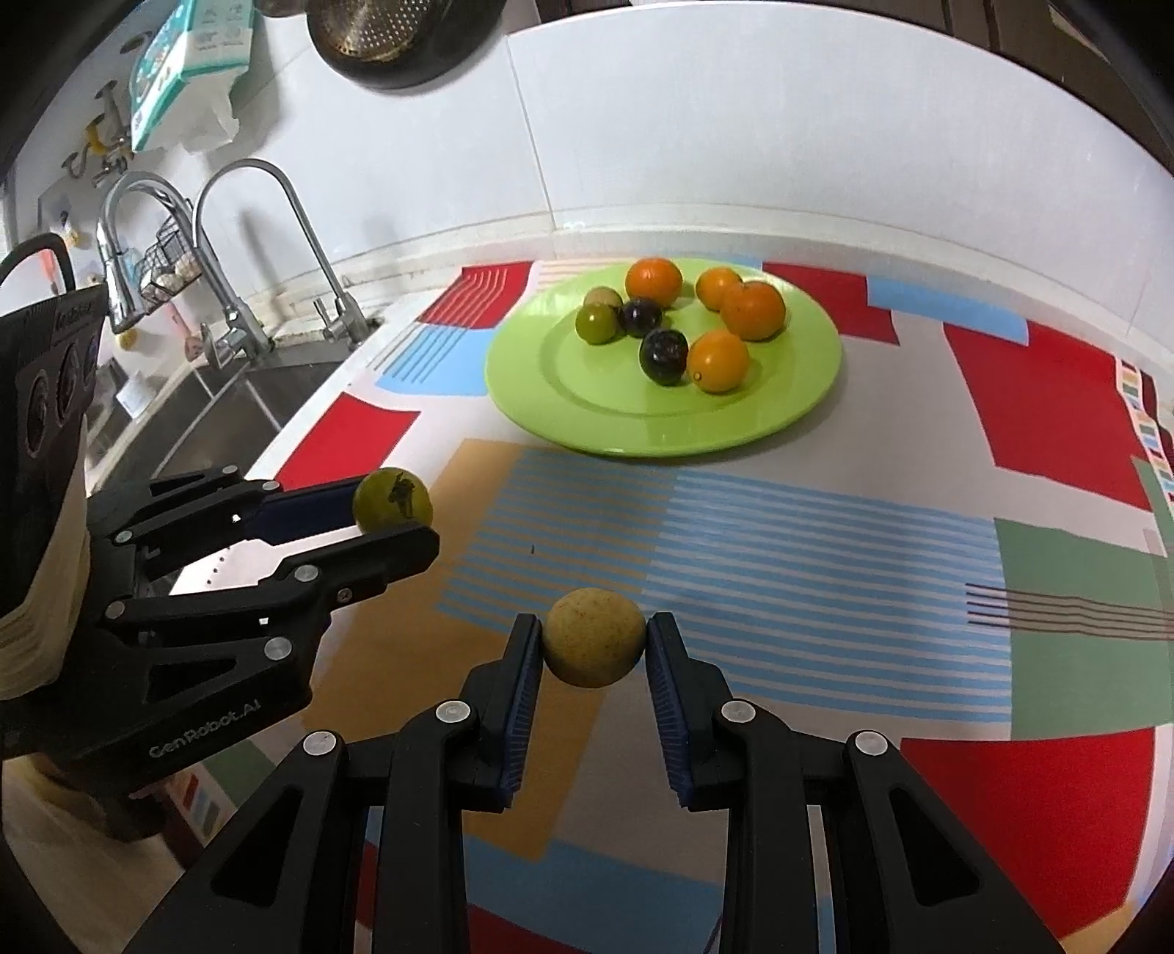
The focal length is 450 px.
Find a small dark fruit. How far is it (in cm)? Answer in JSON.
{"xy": [662, 349], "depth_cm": 22.6}
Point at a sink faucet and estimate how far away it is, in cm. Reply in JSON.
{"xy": [352, 323], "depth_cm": 40.6}
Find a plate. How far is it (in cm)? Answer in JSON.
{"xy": [580, 395], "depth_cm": 25.1}
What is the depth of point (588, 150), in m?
0.289
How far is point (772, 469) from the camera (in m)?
0.201
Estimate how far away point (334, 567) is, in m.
0.111
